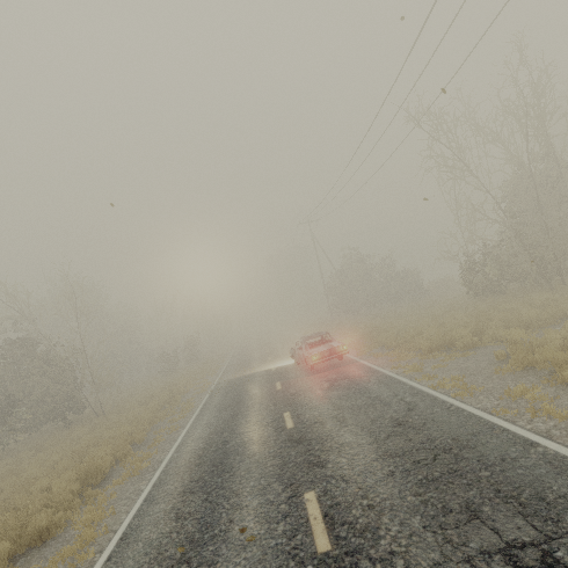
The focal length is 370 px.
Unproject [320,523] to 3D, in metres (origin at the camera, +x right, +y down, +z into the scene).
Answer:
(0.50, 3.31, 4.86)

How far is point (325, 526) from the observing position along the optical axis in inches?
187

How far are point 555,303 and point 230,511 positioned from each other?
49.7ft

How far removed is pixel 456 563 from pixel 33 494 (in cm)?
1221

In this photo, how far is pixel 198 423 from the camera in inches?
513

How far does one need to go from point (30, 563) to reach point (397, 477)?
7.19 meters

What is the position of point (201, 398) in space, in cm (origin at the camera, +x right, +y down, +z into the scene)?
(-431, 601, 1879)

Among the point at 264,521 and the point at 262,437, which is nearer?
the point at 264,521

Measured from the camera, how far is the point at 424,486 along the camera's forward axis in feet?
16.6

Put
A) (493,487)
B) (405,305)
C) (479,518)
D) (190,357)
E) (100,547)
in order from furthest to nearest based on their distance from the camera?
(190,357) > (405,305) > (100,547) > (493,487) > (479,518)

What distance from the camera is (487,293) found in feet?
71.9

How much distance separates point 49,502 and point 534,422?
36.1ft

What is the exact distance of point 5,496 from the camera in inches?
443

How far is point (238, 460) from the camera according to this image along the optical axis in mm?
8098

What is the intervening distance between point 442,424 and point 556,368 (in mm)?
3180

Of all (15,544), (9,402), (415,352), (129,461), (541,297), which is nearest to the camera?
(15,544)

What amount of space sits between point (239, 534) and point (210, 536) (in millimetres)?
552

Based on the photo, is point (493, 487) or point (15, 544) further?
point (15, 544)

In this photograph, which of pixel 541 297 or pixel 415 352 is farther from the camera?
pixel 541 297

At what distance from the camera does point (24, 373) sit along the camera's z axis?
2248cm

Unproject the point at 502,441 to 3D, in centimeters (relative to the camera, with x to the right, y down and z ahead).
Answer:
(350, 254, 581)

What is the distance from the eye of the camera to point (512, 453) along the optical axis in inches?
211
